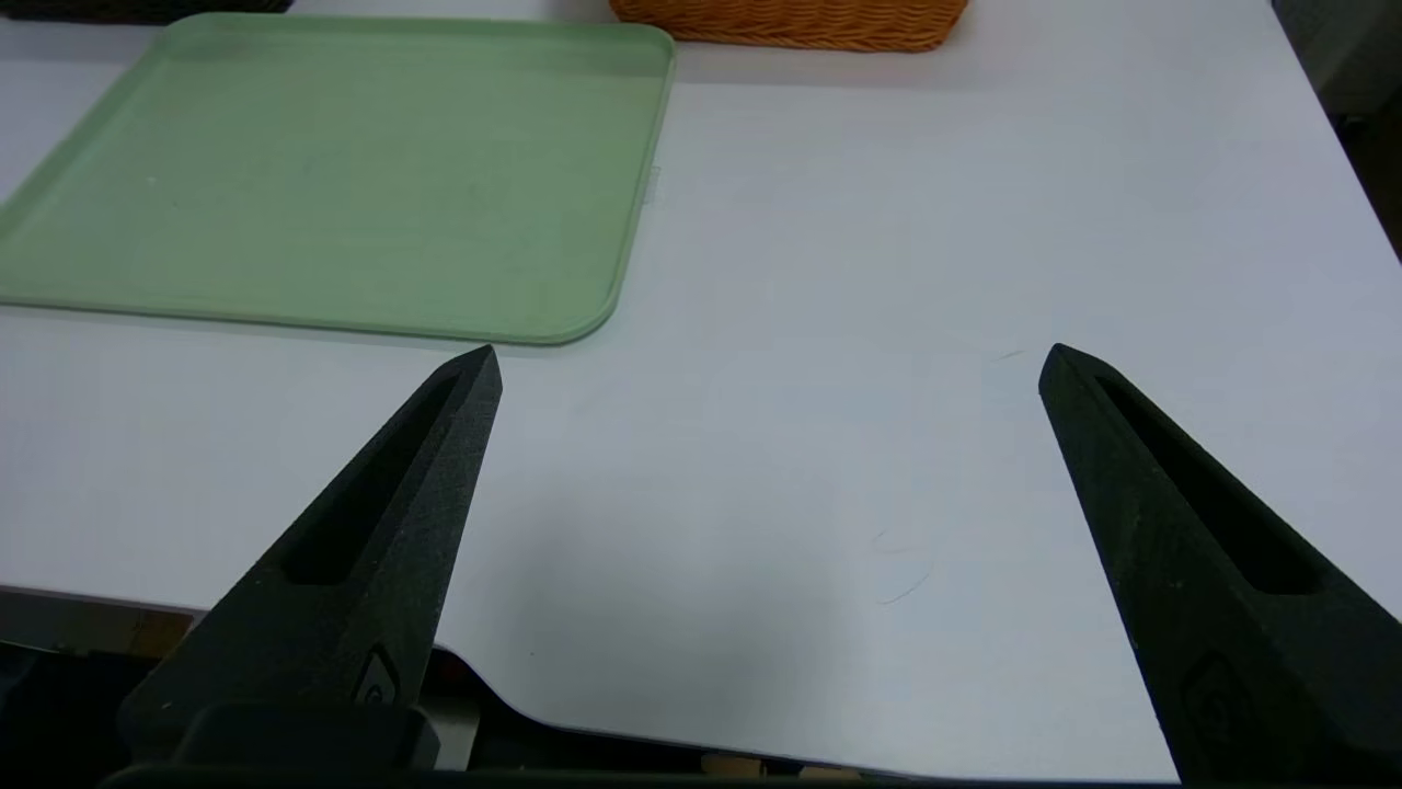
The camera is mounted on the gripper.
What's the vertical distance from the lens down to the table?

It's 29.0 cm up.

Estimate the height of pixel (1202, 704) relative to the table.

Its height is 20.5 cm.

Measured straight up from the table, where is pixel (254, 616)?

It's 22.3 cm up.

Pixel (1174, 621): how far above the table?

It's 20.5 cm up.

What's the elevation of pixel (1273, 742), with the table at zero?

It's 21.4 cm up.

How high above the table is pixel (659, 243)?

It's 0.0 cm up.

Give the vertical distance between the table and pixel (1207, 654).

It's 20.9 cm up.

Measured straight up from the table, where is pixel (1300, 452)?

It's 0.0 cm up.

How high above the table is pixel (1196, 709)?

Its height is 20.4 cm.

